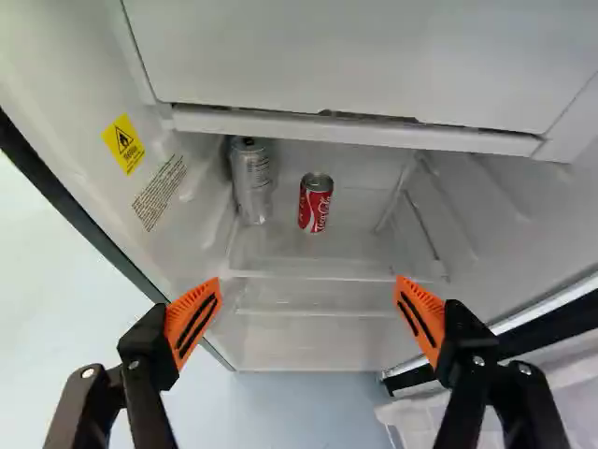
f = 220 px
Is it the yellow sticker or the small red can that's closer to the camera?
the yellow sticker
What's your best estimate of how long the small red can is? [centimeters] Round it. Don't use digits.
eleven centimetres
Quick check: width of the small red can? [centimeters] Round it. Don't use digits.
five centimetres
